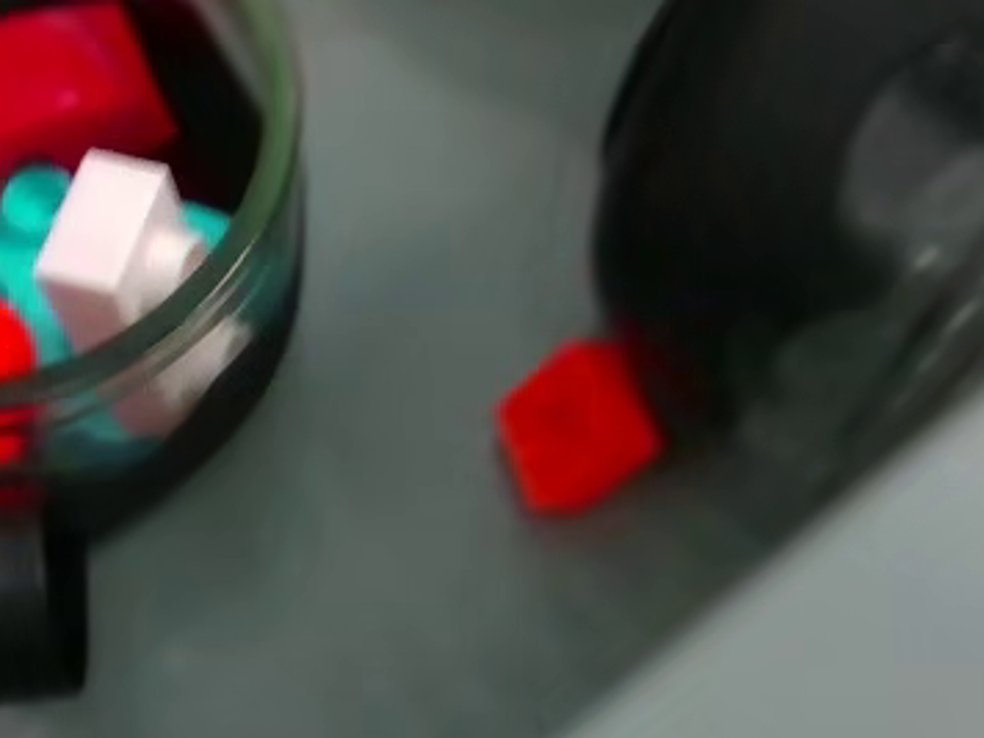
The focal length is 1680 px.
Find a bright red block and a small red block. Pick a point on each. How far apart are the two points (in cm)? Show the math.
Bright red block: at (40, 87), depth ≈ 20.8 cm
Small red block: at (579, 432), depth ≈ 21.2 cm
Gap in the image plane ≈ 7.9 cm
Depth gap = 21.2 - 20.8 = 0.4 cm
Total distance = √(gap in the image plane² + depth gap²) = √(7.9² + 0.4²) = 7.9 cm
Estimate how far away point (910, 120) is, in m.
0.166
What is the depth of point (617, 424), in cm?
20.9
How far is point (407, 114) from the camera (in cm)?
24.4
